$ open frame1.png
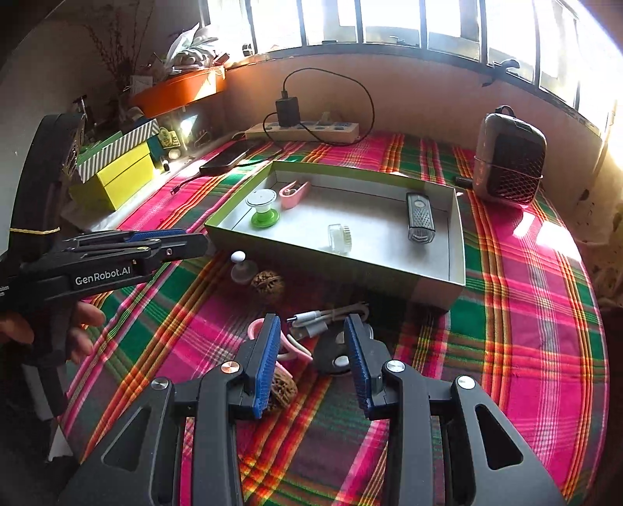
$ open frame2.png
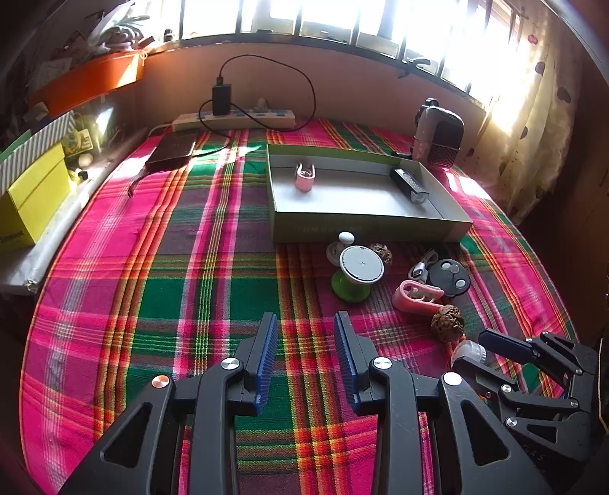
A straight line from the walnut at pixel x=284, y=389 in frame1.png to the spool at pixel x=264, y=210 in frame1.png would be 19 centimeters long.
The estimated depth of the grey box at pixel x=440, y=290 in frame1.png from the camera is 16 centimeters.
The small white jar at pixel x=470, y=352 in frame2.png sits 13 centimeters from the camera.
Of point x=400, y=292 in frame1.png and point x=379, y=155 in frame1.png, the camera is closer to point x=400, y=292 in frame1.png.
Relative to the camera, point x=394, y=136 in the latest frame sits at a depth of 54 centimeters.
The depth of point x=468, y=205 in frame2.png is 35 centimeters.
